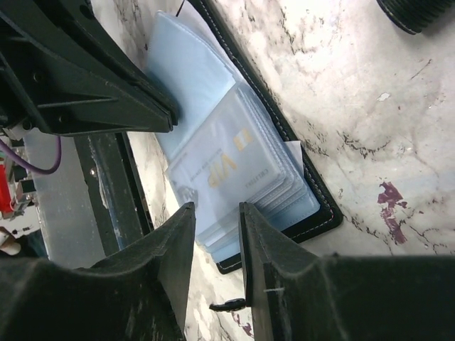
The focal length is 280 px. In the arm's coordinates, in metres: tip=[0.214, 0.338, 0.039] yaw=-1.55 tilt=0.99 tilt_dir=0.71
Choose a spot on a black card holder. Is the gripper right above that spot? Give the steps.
Black card holder: at (328, 218)
Where the gripper would land: (234, 204)
Gap right in the image ≈ 0.051 m
Gap up in the image ≈ 0.000 m
Image right, in the arm's axes = (cos(yaw), sin(yaw)) = (cos(-1.55), sin(-1.55)) = (0.021, -1.000)
Image up, in the arm's axes = (-sin(yaw), cos(yaw)) = (1.000, 0.021)
Move = gap right * image right + gap up * image up = 0.051 * (0.021, -1.000) + 0.000 * (1.000, 0.021) = (0.001, -0.051) m
Goal = tip + move = (0.214, 0.338) + (0.001, -0.051) = (0.215, 0.287) m
Length of the move = sqrt(0.001^2 + (-0.051)^2) = 0.051 m
Lined up (within 0.02 m)? 0.051 >= 0.02, so no
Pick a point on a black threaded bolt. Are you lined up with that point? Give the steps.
Black threaded bolt: at (411, 14)
Where the gripper would land: (234, 204)
Gap right in the image ≈ 0.082 m
Gap up in the image ≈ 0.076 m
Image right, in the arm's axes = (cos(yaw), sin(yaw)) = (cos(-1.55), sin(-1.55)) = (0.021, -1.000)
Image up, in the arm's axes = (-sin(yaw), cos(yaw)) = (1.000, 0.021)
Move = gap right * image right + gap up * image up = 0.082 * (0.021, -1.000) + 0.076 * (1.000, 0.021) = (0.078, -0.080) m
Goal = tip + move = (0.214, 0.338) + (0.078, -0.080) = (0.292, 0.258) m
Length of the move = sqrt(0.078^2 + (-0.080)^2) = 0.112 m
Lined up (within 0.02 m)? 0.112 >= 0.02, so no
